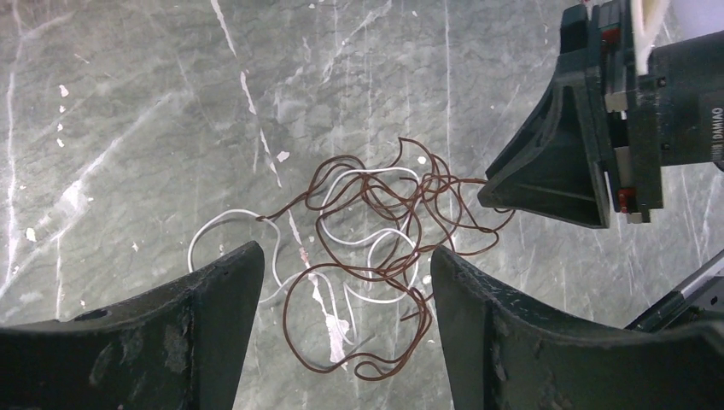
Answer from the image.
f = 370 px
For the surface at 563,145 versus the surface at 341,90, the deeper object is the surface at 341,90.
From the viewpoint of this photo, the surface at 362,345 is 10 in away.
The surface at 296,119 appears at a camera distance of 10 in.
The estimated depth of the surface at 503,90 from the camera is 14 in.
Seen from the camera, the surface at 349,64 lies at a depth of 11 in.
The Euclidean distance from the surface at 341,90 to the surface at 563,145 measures 6 in.
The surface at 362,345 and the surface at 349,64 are 8 in apart.
